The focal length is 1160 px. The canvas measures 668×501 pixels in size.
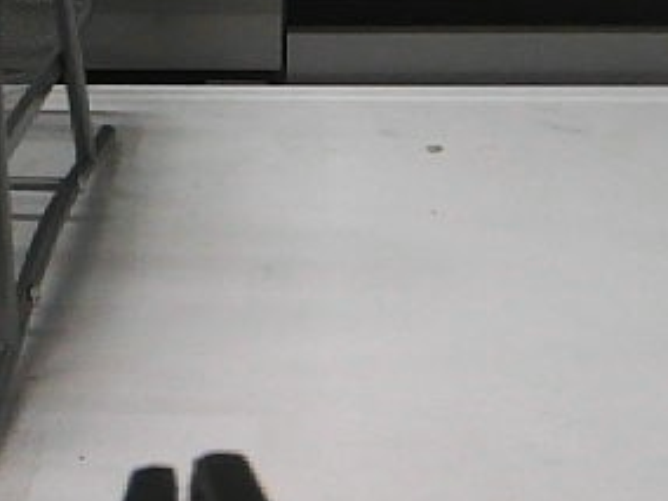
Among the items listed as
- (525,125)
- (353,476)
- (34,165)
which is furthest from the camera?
(525,125)

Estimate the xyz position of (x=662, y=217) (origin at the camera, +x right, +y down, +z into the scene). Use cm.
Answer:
(15.0, -1.5, 56.5)

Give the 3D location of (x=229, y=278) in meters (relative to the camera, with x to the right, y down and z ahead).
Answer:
(-0.046, 0.012, 0.505)

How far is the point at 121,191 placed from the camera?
57.4 centimetres

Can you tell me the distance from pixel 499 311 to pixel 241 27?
285mm

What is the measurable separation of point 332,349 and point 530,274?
0.105 m

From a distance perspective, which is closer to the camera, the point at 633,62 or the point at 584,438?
the point at 584,438

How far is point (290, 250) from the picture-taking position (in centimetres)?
52.8

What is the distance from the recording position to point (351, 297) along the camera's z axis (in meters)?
0.495

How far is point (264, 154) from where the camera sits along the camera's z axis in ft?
2.018

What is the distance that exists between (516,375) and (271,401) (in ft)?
0.306

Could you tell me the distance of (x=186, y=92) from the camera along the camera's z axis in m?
0.687

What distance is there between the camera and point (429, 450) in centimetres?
40.9

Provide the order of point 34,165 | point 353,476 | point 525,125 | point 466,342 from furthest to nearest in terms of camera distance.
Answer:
point 525,125
point 34,165
point 466,342
point 353,476

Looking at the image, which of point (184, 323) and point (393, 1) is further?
point (393, 1)

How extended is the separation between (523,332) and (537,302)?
0.081ft

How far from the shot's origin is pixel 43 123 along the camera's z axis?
0.619 metres

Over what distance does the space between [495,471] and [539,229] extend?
177 millimetres

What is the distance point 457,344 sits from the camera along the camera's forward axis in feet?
1.528

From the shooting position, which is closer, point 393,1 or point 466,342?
point 466,342

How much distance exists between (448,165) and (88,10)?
0.210 metres

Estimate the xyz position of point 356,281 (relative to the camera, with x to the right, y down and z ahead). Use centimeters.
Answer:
(0.9, 1.3, 50.7)

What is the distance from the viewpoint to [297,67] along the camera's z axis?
0.705 m
